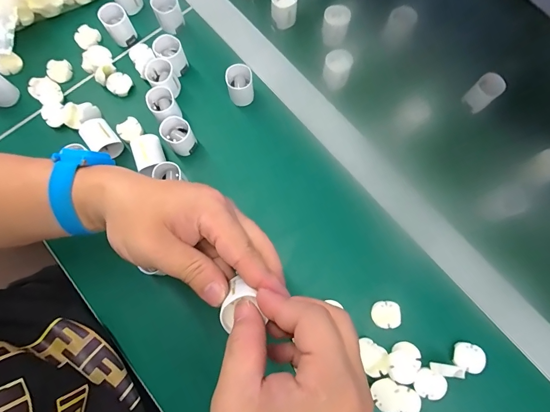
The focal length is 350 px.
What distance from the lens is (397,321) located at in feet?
1.087

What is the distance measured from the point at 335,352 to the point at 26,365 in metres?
0.208

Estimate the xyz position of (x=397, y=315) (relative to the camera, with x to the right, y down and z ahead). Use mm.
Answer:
(118, 106, 332)

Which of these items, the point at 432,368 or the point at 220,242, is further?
the point at 432,368

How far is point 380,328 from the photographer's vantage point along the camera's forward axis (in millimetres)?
334

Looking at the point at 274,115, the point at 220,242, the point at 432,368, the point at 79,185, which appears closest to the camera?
the point at 220,242

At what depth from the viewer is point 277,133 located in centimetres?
39.6

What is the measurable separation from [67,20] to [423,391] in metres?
0.563

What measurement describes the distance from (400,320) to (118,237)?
266mm

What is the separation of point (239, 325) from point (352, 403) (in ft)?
0.248

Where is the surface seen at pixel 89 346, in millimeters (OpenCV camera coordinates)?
(-162, 123, 301)

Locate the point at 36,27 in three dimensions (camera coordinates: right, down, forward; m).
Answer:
(-0.286, -0.215, 0.415)

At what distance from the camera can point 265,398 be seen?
167 millimetres

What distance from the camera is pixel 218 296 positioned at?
22.4cm

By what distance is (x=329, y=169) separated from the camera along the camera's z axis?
0.376 metres

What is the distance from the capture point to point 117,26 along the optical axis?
0.387 metres

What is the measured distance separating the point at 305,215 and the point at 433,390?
199 mm

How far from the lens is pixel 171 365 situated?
324 millimetres

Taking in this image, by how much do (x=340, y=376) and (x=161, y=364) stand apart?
0.731 ft

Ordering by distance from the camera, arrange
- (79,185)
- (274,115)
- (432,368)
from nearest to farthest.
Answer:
(79,185)
(432,368)
(274,115)

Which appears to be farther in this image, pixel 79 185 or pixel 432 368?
pixel 432 368

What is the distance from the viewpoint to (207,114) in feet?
1.331
